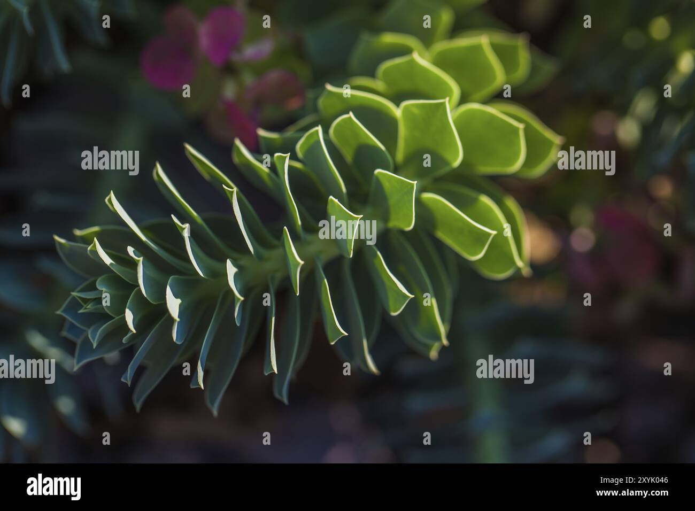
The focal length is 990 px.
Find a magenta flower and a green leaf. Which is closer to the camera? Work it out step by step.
Magenta flower: at (190, 44), depth ~ 34.0 cm
Green leaf: at (230, 357), depth ~ 27.1 cm
Compare the depths: 27.1 < 34.0
Closer to the camera: green leaf
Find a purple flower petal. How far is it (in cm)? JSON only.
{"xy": [221, 33], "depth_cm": 32.7}
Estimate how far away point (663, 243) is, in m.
0.389
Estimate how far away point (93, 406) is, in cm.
40.8
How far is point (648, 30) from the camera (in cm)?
35.2
